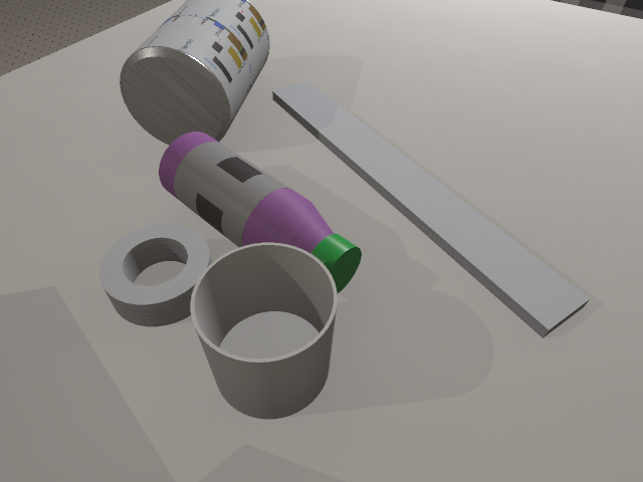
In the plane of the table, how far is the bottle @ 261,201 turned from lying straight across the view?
43°.
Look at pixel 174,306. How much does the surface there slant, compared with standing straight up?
0°.
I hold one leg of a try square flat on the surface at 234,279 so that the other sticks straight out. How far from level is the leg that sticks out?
1°.
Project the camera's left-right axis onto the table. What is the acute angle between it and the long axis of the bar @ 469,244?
56°.
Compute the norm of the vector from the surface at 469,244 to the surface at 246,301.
13 cm.
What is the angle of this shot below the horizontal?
47°.
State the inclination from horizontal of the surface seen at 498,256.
0°.
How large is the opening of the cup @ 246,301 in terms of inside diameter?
5 cm.
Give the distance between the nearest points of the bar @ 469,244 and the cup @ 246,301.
9 cm.
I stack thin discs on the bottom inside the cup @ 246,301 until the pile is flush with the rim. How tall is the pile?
5 cm.
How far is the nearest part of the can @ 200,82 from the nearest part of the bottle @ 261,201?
2 cm.
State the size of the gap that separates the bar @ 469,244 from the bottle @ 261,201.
6 cm.
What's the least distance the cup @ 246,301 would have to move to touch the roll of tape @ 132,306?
2 cm.
